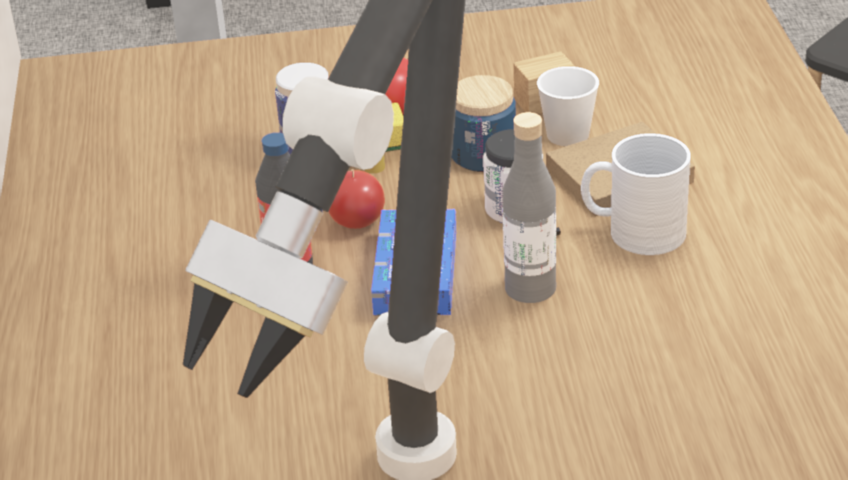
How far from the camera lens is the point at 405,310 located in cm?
164.4

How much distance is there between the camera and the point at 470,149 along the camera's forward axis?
7.110 ft

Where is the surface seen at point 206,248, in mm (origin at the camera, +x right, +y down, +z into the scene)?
(-179, 7, 1402)

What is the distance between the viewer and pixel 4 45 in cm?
236.2

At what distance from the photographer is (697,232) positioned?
2.06 meters

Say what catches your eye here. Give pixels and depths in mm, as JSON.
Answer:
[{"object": "cup", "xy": [567, 103], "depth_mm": 2178}, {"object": "bottle", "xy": [529, 217], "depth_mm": 1896}]

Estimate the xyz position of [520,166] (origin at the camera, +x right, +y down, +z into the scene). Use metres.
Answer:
(0.106, -0.081, 1.876)

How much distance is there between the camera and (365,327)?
1.95 meters

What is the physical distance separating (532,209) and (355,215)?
10.59 inches

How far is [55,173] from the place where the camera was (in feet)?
7.34

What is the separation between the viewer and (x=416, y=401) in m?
1.70

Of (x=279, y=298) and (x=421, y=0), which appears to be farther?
(x=421, y=0)

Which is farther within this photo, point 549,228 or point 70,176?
point 70,176

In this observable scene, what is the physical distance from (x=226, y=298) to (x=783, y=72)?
3.907 ft

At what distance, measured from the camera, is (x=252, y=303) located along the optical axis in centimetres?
136.9

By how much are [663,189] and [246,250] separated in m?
0.73

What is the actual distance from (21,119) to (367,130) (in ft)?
3.65

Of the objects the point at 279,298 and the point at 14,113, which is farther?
the point at 14,113
